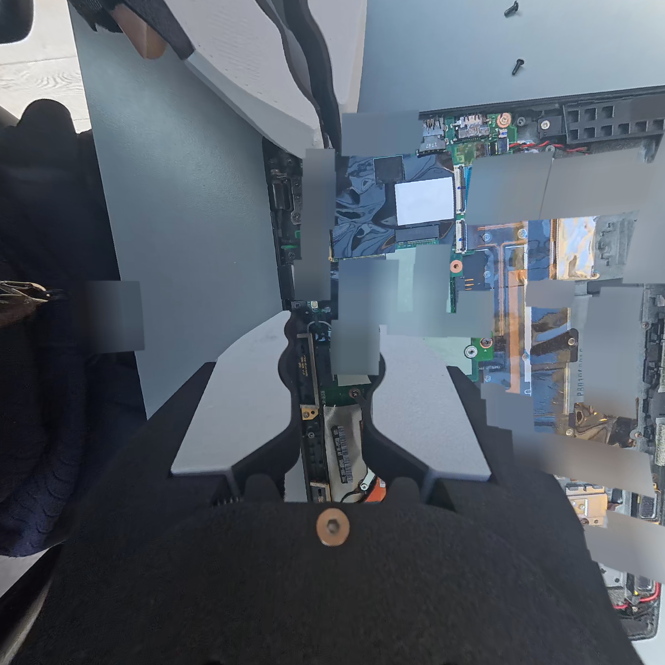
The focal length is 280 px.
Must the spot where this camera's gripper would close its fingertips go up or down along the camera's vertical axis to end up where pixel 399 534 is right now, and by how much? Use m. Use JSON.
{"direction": "down", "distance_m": 0.044}

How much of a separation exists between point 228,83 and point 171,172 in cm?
9.1

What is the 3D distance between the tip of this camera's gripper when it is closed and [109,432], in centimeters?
24.8

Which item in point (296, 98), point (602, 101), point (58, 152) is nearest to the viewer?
point (296, 98)

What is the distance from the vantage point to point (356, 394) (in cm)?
15.8

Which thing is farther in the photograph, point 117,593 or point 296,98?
point 296,98

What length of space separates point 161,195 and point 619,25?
24.8 cm

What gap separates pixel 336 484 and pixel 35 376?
0.226 m

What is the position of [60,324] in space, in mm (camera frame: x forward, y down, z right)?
(205, -6, -200)

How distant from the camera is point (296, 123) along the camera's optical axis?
3.86 inches

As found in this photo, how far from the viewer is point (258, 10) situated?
7.7 centimetres

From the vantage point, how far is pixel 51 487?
23.2 cm

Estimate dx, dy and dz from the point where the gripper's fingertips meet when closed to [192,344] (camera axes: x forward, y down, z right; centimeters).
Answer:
(2.4, 1.6, -8.4)

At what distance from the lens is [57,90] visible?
847mm

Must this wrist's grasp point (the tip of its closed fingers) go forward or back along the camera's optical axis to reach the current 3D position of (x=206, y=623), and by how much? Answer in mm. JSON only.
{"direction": "back", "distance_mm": 105}

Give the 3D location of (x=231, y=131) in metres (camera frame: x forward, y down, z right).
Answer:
(0.149, -0.108, -0.054)

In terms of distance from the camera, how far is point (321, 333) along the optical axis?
0.153 meters

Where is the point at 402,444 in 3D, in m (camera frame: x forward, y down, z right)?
(0.068, 0.027, 0.017)

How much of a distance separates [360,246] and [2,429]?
26.4 cm

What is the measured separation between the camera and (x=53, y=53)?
2.739 ft

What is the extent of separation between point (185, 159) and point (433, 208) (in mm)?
136

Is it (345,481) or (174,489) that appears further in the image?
(345,481)

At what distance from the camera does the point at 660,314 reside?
0.489 ft

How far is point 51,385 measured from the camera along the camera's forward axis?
0.212 m

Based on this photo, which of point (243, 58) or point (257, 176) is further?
point (257, 176)

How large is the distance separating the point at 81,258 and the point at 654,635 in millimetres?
487

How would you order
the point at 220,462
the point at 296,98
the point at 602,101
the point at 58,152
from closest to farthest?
1. the point at 220,462
2. the point at 296,98
3. the point at 602,101
4. the point at 58,152
